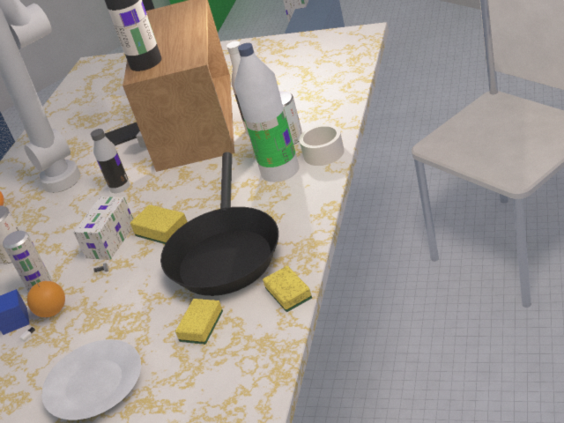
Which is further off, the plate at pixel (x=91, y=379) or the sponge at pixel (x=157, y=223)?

the sponge

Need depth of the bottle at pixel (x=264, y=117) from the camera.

5.9ft

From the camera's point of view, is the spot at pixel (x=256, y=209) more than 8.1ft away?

nope

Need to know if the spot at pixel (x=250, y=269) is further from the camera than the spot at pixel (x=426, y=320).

nope

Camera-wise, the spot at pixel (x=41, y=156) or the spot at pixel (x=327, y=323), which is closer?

the spot at pixel (x=41, y=156)

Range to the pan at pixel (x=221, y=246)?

5.7ft

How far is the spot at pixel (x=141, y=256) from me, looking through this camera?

5.9ft

